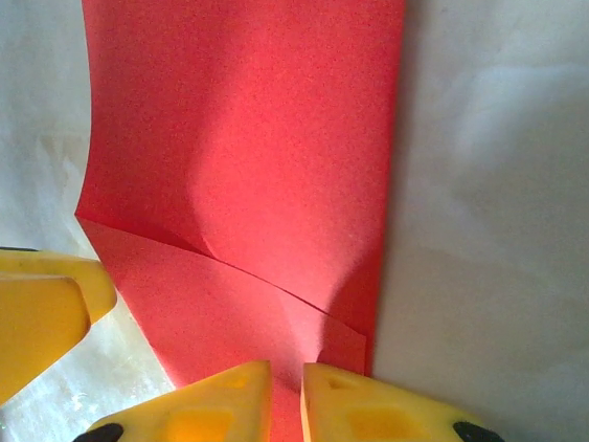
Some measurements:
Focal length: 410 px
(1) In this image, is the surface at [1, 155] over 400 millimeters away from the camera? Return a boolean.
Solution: False
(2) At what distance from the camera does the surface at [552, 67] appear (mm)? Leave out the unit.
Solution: 53
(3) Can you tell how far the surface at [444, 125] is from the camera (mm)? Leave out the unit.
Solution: 63
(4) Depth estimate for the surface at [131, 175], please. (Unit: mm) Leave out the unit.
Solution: 116
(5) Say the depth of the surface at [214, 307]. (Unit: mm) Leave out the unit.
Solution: 107
